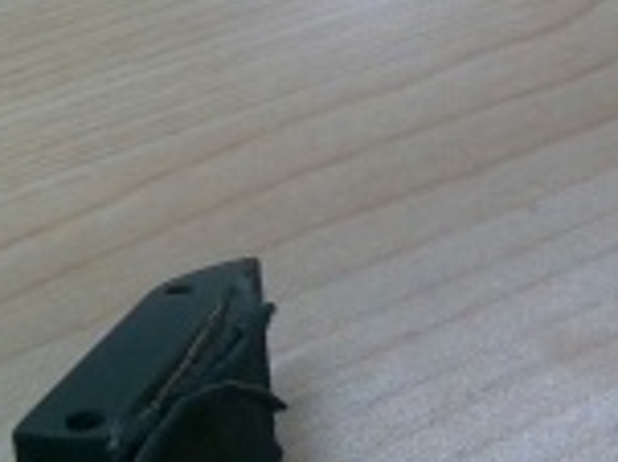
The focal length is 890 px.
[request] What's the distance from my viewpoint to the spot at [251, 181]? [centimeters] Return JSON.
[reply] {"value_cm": 13.1}
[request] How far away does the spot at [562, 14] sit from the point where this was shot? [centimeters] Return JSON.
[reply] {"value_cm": 13.9}
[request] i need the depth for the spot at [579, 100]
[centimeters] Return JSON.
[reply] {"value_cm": 12.9}
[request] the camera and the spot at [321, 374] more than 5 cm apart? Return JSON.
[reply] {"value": true}
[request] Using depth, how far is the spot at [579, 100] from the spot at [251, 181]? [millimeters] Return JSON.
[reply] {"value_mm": 49}
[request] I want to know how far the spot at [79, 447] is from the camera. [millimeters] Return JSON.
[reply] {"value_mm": 66}
